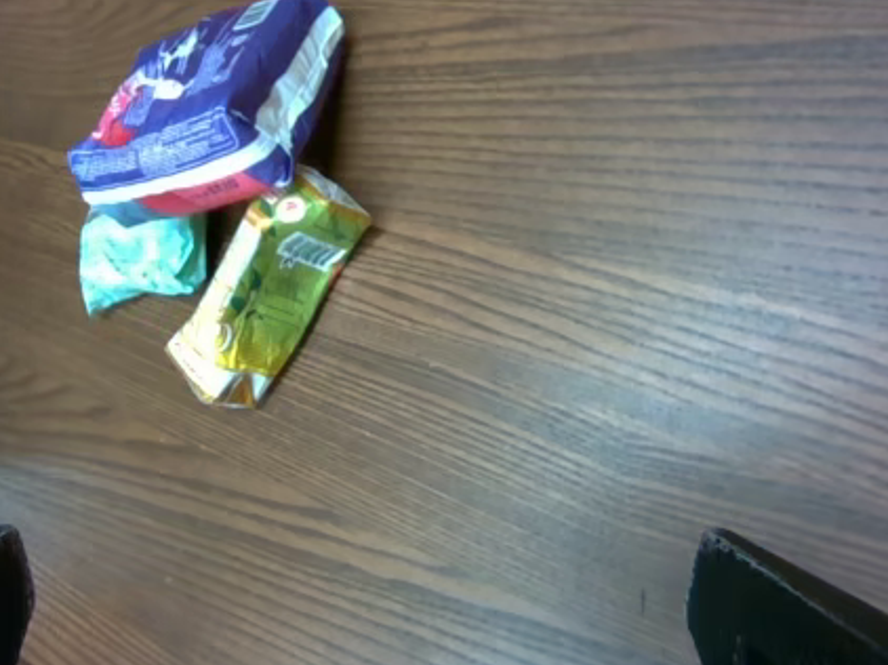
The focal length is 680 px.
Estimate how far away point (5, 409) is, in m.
0.510
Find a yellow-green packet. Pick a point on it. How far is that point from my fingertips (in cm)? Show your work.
Where the fingertips would meet: pixel (354, 565), depth: about 9.5 cm
Yellow-green packet: pixel (232, 346), depth: about 36.1 cm
Forward = object depth - fingertip depth = 36.1 - 9.5 = 26.6 cm
Right of the fingertips: about -6.5 cm
Down from the fingertips: about -1.8 cm
Straight-line distance = sqrt(forward^2 + right^2 + down^2) = sqrt(26.6^2 + (-6.5)^2 + (-1.8)^2) = 27.4 cm
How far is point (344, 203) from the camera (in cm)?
35.2
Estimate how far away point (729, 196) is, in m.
0.307
